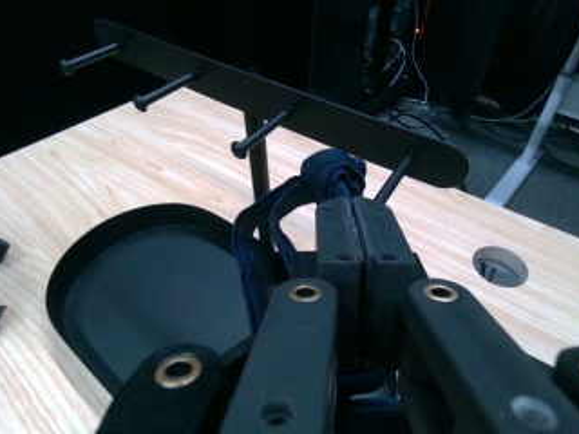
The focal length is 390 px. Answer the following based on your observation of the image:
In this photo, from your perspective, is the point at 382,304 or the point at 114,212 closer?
the point at 382,304

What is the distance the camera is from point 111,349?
30.7 centimetres

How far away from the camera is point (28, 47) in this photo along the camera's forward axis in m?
0.919

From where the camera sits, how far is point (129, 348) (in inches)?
12.09

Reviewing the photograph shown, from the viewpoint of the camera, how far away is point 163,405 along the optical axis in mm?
52

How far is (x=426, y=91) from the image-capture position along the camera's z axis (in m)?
1.829

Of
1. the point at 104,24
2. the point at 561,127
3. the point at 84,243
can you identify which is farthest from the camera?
the point at 561,127

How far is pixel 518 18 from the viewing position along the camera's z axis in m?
1.578

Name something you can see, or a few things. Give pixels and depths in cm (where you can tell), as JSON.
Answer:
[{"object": "rack", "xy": [297, 102], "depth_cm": 19.4}, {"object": "dark blue bow tie", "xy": [330, 172]}]

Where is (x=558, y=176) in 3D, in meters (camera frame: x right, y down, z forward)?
(1.043, -0.159, 1.447)

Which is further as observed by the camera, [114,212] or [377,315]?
[114,212]

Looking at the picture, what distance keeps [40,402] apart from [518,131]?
192.7 cm

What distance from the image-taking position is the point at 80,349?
0.300 m

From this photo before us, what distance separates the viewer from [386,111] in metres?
1.820

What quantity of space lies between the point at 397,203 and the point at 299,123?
246 mm

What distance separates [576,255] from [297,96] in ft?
1.083

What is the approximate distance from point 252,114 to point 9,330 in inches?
10.65

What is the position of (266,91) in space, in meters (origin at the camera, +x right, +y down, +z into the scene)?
(-0.011, -0.064, 0.203)
